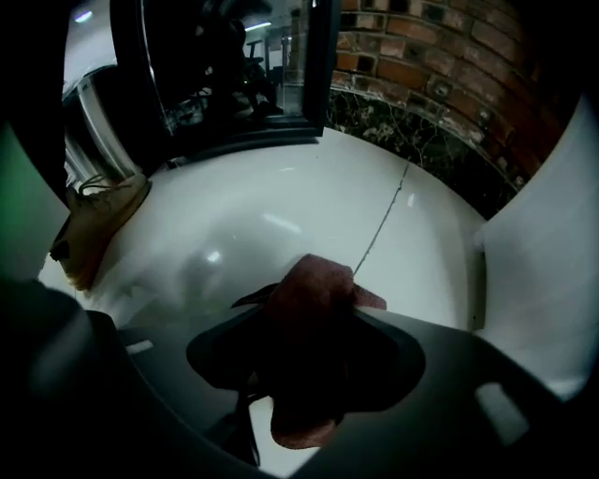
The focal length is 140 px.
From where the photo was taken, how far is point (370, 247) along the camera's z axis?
15.5cm

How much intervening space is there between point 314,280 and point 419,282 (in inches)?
5.39

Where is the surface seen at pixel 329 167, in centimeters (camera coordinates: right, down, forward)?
(5.2, -12.4, 24.2)

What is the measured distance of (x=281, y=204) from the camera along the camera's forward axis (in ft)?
0.612

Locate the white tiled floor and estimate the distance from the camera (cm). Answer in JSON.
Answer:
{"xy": [281, 206], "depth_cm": 18.4}

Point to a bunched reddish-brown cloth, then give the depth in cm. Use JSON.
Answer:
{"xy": [317, 282], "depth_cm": 9.2}

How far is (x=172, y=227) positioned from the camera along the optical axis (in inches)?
6.27

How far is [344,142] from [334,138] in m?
0.031

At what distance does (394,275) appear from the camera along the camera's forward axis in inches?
5.39

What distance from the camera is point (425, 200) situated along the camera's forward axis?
0.695ft

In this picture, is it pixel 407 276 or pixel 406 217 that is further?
pixel 406 217

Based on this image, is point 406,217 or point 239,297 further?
point 406,217

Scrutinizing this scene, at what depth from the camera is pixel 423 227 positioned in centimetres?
17.6

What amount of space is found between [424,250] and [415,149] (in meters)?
0.288

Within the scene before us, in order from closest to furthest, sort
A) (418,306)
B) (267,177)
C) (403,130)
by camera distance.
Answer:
(418,306)
(267,177)
(403,130)

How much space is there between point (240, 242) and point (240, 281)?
0.044 metres

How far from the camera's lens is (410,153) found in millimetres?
280

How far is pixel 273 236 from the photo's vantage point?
0.521 ft

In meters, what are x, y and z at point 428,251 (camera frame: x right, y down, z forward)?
(0.173, 0.021, 0.154)
